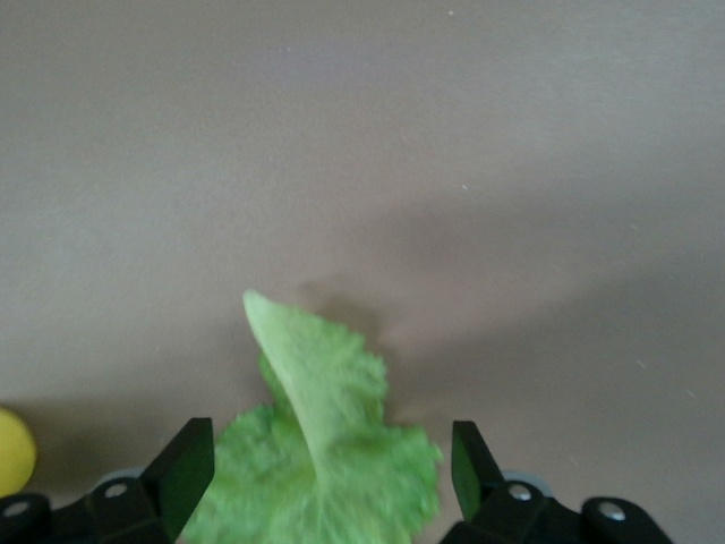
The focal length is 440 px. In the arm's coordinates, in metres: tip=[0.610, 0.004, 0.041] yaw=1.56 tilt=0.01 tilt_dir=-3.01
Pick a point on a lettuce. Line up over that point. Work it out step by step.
Lettuce: at (324, 452)
Spot straight below the gripper: (339, 414)
Gap right in the picture ~ -0.007 m
Gap up in the picture ~ -0.018 m
Picture right, in the arm's axes = (cos(yaw), sin(yaw)) = (cos(1.56), sin(1.56)) = (0.011, 1.000)
Picture up, in the arm's axes = (-sin(yaw), cos(yaw)) = (-1.000, 0.011)
Move = gap right * picture right + gap up * picture up = -0.007 * (0.011, 1.000) + (-0.018) * (-1.000, 0.011) = (0.018, -0.007) m
Target = tip + move = (0.610, 0.004) + (0.018, -0.007) = (0.628, -0.003) m
Length of the move = sqrt(0.018**2 + (-0.007)**2) = 0.019 m
Lined up already (within 0.02 m)? 0.019 < 0.02, so yes
